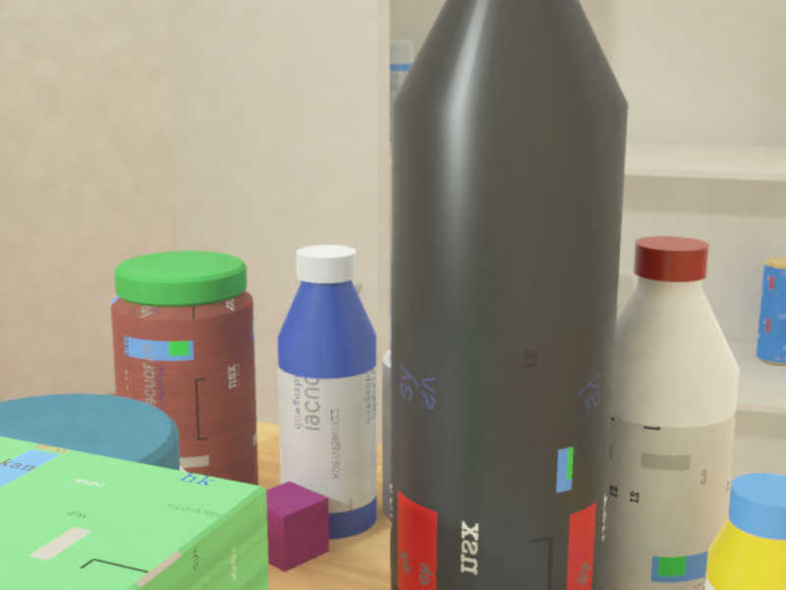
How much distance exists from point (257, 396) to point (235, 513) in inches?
43.54

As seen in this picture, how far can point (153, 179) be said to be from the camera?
2.88 m

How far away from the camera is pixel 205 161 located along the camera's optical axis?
4.333ft

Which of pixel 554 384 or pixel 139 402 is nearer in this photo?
pixel 139 402

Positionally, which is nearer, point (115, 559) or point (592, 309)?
point (115, 559)

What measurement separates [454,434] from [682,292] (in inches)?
4.65

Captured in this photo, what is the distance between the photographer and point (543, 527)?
0.41m

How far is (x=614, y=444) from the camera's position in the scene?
0.46m

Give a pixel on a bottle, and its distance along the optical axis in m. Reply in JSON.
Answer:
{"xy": [668, 424], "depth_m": 0.447}

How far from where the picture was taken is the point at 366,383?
22.16 inches

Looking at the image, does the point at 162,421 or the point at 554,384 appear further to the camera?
the point at 554,384

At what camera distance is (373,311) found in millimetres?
1079

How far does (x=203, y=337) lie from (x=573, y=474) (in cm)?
22.2

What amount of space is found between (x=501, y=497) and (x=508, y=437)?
2.4cm

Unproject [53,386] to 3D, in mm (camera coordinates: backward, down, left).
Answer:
(-2866, 238, 880)

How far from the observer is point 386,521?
59.3 centimetres

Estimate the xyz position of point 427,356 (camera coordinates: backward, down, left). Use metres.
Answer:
(-0.406, 0.023, -0.013)

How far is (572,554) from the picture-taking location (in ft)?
1.38
